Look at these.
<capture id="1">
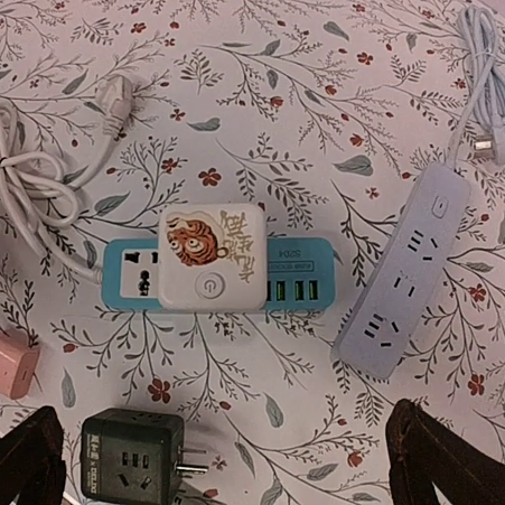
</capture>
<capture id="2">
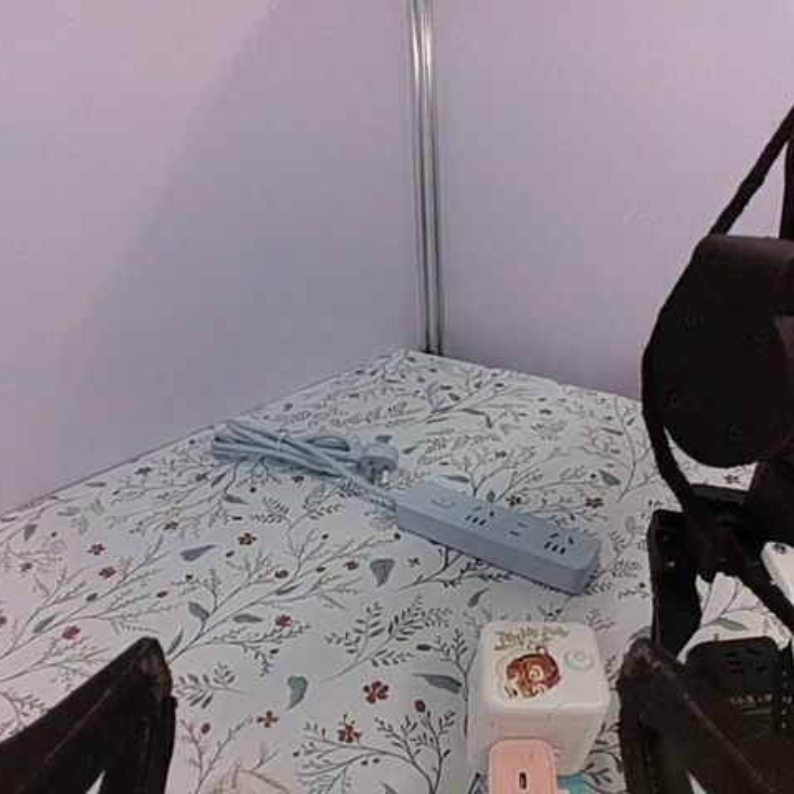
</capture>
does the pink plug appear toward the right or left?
Right.
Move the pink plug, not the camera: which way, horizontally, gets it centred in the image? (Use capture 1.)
Right.
